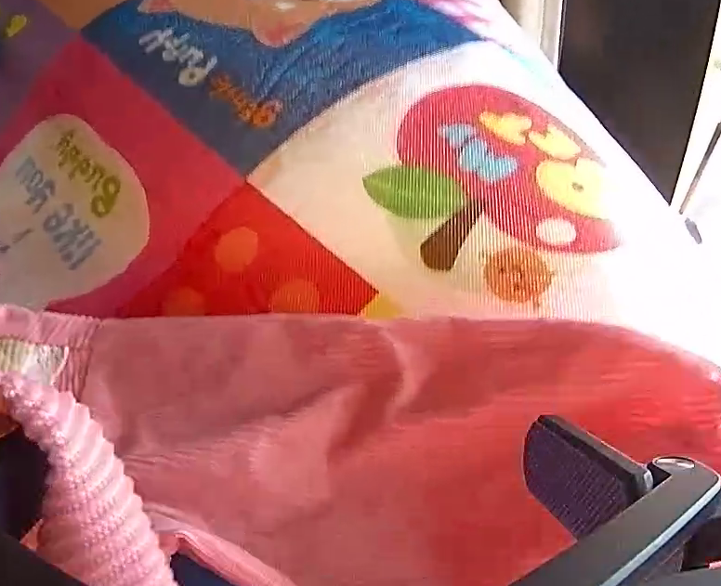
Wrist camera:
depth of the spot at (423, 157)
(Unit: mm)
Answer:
324 mm, roughly.
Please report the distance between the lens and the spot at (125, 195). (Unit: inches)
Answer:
I'd say 14.3 in.
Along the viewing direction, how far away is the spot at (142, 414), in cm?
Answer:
It's 27.6 cm away.
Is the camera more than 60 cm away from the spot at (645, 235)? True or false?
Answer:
false
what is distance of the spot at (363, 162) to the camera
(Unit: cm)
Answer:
Roughly 32.7 cm.
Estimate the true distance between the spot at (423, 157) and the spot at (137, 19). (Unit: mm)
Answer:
They're about 229 mm apart.
